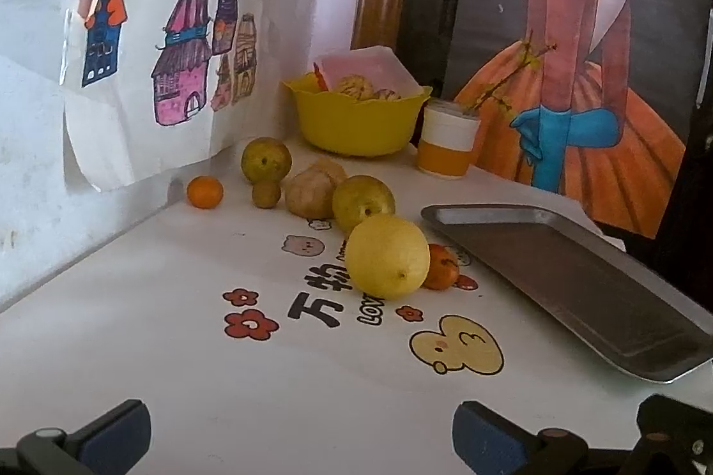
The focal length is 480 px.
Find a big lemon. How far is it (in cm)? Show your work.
Location: (388, 251)
Edges: (344, 256), (430, 256)
Size in pixels = 430 - 344 = 86 px
Physical size ≈ 5.6 cm
Depth = focal length · physical size / size in pixels = 480 · 5.6 / 86 = 31.3 cm
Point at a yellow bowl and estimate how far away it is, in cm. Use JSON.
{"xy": [342, 124], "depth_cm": 60.3}
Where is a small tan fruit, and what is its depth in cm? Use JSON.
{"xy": [264, 191], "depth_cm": 42.8}
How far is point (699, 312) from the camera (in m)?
0.323
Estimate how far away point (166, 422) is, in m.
0.193
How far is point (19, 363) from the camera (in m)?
0.199
